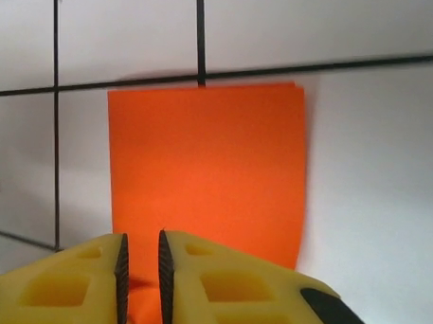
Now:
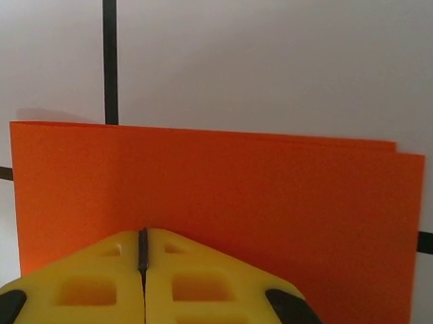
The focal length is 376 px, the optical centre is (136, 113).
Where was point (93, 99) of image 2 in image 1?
[189, 28]
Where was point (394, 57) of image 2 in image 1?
out of view
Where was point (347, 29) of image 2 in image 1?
out of view
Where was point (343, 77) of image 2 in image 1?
out of view
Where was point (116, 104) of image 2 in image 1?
[202, 28]
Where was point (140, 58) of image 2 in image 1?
[216, 1]
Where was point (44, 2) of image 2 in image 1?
out of view
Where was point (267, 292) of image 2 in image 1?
on the gripper
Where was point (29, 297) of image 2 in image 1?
on the gripper
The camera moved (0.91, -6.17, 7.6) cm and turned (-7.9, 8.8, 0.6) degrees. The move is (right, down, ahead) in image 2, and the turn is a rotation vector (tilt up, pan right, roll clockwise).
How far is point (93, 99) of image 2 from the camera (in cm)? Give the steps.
Match in image 1: (189, 28)
Lens distortion: small
Without the rotation = (189, 28) rotated by (7.9, -8.8, -0.6) degrees = (131, -28)
Disparity in y = -28 − 99 = -127 px
Pixels from centre = -28 − 113 = -141 px
Depth = (focal length × move down − pixels from centre × move ahead) ÷ disparity = (376 × (-6.17) − (-141) × 7.6) ÷ (-127) = (-2319.92 − (-1071.6)) ÷ (-127) = -1248.32 ÷ (-127) = 9.8 cm
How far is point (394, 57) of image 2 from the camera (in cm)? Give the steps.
Match in image 1: out of view, so can't triangulate
Depth ≈ 6.7 cm
